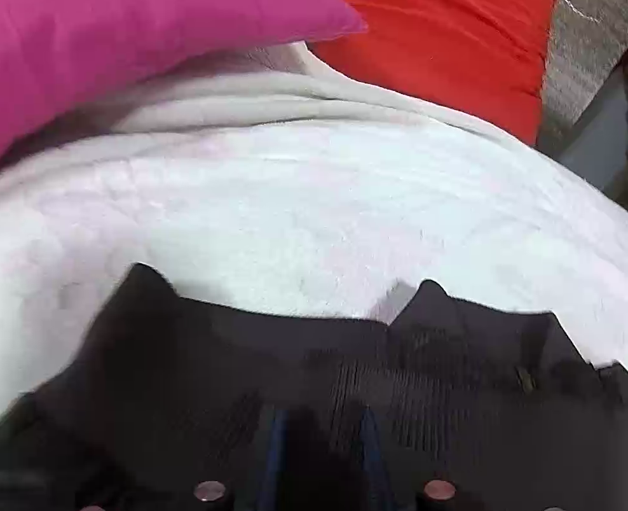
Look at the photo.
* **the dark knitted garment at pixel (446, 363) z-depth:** 14.9 cm
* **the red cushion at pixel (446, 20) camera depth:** 50.7 cm
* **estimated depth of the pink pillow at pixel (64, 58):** 17.8 cm
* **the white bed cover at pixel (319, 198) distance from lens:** 24.9 cm
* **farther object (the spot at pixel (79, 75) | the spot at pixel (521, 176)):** the spot at pixel (521, 176)
